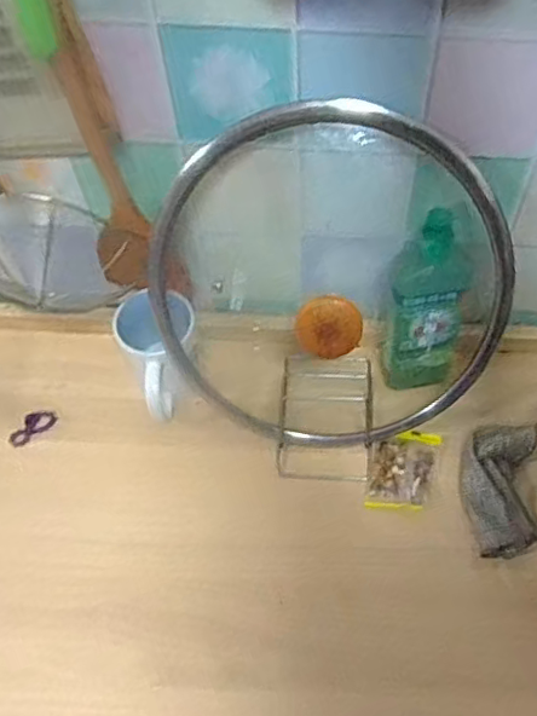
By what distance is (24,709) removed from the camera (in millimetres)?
585

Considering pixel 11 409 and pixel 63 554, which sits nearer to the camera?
pixel 63 554

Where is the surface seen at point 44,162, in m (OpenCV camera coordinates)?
(-0.194, -0.167, 0.643)

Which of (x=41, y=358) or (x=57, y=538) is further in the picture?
(x=41, y=358)

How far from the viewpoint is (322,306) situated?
57.0 cm

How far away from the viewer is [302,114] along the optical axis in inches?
22.10

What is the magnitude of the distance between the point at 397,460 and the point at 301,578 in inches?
6.21

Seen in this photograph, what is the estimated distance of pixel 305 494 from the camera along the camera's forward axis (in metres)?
0.687

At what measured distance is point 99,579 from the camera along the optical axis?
0.646 metres

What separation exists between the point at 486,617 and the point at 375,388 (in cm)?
26.8

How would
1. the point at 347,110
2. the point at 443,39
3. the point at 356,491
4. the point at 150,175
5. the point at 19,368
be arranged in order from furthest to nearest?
1. the point at 19,368
2. the point at 356,491
3. the point at 150,175
4. the point at 347,110
5. the point at 443,39

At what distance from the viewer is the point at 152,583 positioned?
641 millimetres

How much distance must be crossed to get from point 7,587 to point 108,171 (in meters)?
0.393

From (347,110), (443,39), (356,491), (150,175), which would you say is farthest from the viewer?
(356,491)

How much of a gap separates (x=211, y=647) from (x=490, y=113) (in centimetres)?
51.6

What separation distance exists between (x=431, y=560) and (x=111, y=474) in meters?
0.340

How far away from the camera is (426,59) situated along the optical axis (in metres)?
0.515

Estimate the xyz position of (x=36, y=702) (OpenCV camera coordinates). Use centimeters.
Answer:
(-20.7, 30.9, 58.9)

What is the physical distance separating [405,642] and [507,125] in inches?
18.40

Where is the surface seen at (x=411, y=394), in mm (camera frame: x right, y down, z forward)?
(159, 42, 736)

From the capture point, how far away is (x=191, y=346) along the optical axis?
700mm

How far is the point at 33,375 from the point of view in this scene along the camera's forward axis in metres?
0.773

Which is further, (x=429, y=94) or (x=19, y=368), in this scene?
(x=19, y=368)
